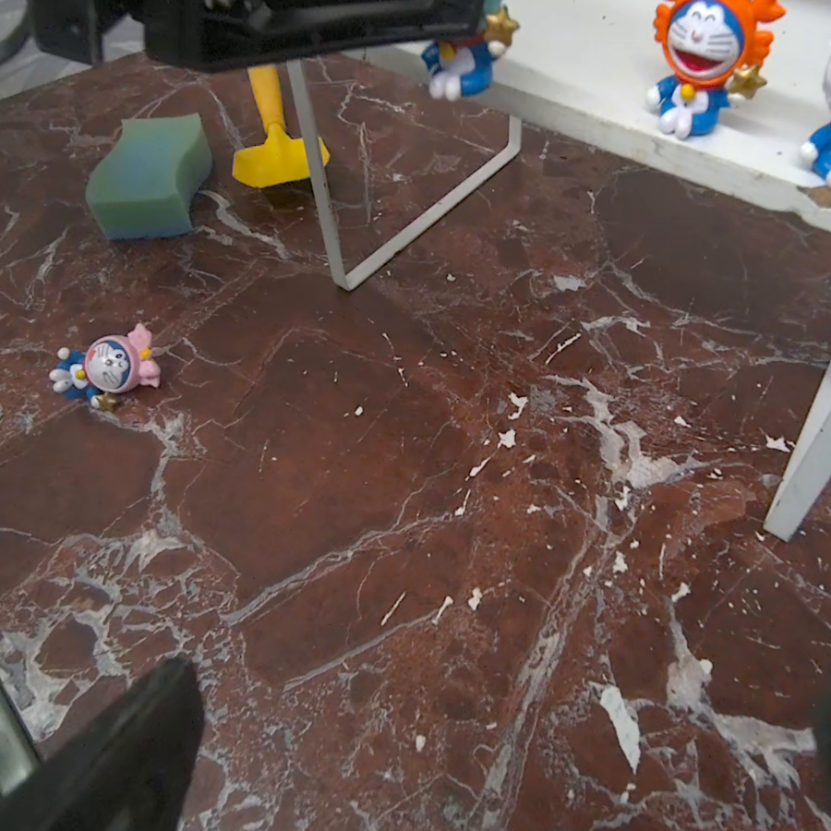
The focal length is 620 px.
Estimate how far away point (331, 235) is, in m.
0.379
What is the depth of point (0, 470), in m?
0.318
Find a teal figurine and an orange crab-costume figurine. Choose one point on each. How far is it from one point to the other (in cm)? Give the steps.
Teal figurine: pixel (458, 60), depth ≈ 19.4 cm
Orange crab-costume figurine: pixel (716, 48), depth ≈ 19.4 cm
Offset across the image ≈ 8.1 cm
Depth offset = 19.4 − 19.4 = 0.0 cm
Distance = √(offset across the image² + depth offset²) = √(8.1² + 0.0²) = 8.1 cm
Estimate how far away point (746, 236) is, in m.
0.448
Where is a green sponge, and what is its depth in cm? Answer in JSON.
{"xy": [144, 183], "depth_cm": 43.2}
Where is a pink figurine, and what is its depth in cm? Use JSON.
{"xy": [94, 376], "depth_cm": 33.3}
